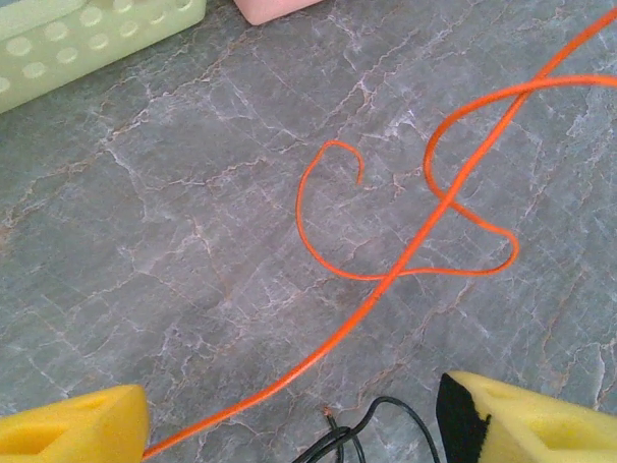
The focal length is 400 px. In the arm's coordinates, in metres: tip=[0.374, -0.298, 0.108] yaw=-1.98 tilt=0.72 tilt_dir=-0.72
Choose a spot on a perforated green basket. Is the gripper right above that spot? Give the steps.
Perforated green basket: at (27, 46)
Going straight down, the gripper lands at: (241, 367)
Error right in the image ≈ -0.089 m
Error up in the image ≈ 0.123 m
Image right, in the arm's axes = (cos(yaw), sin(yaw)) = (cos(-1.98), sin(-1.98)) = (-0.398, -0.917)
Image up, in the arm's axes = (-sin(yaw), cos(yaw)) = (0.917, -0.398)
Move = error right × image right + error up × image up = -0.089 × (-0.398, -0.917) + 0.123 × (0.917, -0.398) = (0.148, 0.033) m
Target = tip + move = (0.374, -0.298) + (0.148, 0.033) = (0.522, -0.265) m
Distance to move = √(0.148² + 0.033²) = 0.152 m
Lined up (within 0.02 m)? 0.152 ≥ 0.02, so no
